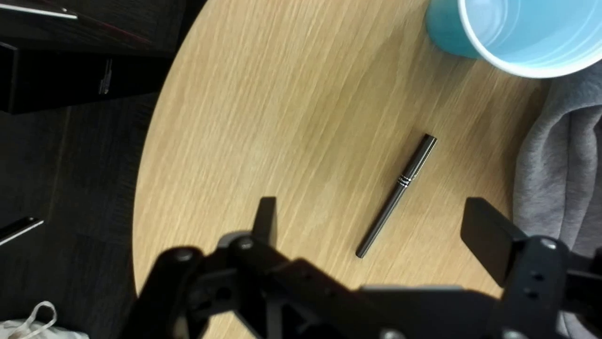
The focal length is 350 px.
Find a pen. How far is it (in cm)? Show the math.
Pixel: (394, 198)
Edge pixels: (358, 257), (432, 135)
Apparent size = sqrt((432 - 358)^2 + (257 - 135)^2) = 143 px
Physical size: about 13.4 cm
Depth = focal length * physical size / apparent size = 350 * 13.4 / 143 = 32.8 cm
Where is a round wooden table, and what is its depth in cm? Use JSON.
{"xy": [212, 141], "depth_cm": 31.8}
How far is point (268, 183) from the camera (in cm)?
32.9
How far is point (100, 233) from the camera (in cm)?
116.3
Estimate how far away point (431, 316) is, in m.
0.086
